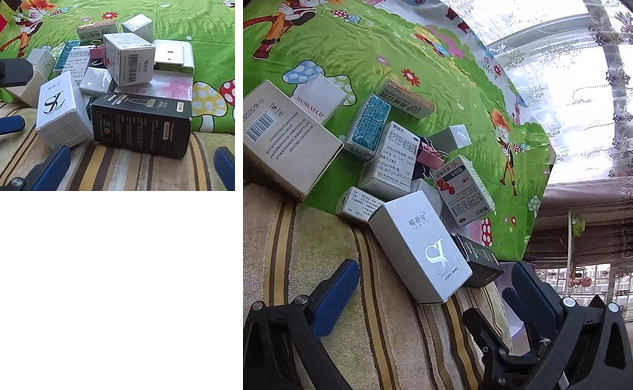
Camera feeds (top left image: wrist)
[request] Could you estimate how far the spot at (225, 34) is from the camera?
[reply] Close to 25.3 centimeters.
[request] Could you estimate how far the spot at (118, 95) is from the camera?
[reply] Close to 15.9 centimeters.
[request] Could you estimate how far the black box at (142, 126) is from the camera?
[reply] Close to 13.2 centimeters.
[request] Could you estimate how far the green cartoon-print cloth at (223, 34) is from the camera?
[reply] Close to 25.4 centimeters.
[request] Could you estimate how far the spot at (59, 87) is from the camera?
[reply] Close to 17.6 centimeters.
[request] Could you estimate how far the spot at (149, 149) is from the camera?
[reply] Close to 13.6 centimeters.
